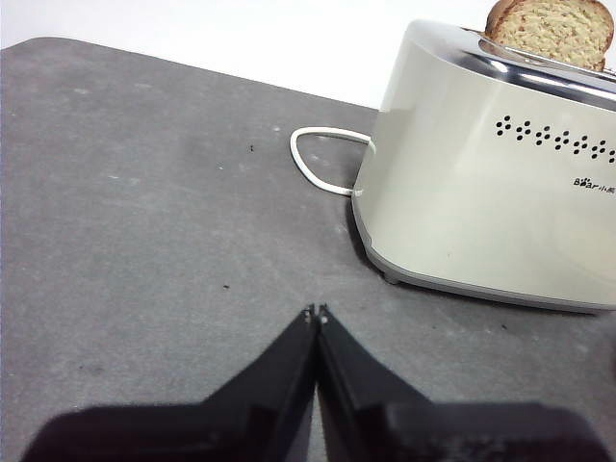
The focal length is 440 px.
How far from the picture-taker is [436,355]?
30.9cm

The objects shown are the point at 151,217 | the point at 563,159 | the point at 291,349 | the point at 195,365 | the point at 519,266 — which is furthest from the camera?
the point at 151,217

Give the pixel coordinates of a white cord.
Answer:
(305, 171)

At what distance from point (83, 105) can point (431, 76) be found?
41.5cm

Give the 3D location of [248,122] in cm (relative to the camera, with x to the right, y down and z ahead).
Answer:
(-8.9, -14.6, 58.7)

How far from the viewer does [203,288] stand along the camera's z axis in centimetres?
30.9

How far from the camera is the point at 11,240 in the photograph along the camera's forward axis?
0.304 metres

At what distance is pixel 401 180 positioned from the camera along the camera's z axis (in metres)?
0.320

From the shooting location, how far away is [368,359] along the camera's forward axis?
0.095 meters

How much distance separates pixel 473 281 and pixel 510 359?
62mm

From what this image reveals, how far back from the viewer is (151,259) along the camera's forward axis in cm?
32.1

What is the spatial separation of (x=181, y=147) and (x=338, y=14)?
0.400m

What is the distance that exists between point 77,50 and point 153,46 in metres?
0.115

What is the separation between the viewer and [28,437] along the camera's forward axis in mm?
204

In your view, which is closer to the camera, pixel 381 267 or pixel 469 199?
pixel 469 199

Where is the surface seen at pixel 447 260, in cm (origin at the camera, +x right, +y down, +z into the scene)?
(10.0, 2.2, 33.3)

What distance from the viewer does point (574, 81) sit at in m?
0.264

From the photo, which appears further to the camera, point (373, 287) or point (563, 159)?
point (373, 287)
